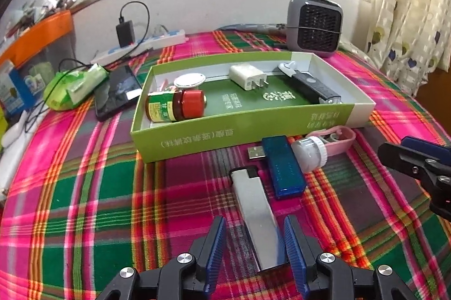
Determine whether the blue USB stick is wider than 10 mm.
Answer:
Yes
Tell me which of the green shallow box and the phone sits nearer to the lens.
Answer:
The green shallow box
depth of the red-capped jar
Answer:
165 mm
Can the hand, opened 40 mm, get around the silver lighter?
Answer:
Yes
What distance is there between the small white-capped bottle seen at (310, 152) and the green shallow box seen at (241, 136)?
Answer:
58 mm
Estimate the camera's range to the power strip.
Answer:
341 mm
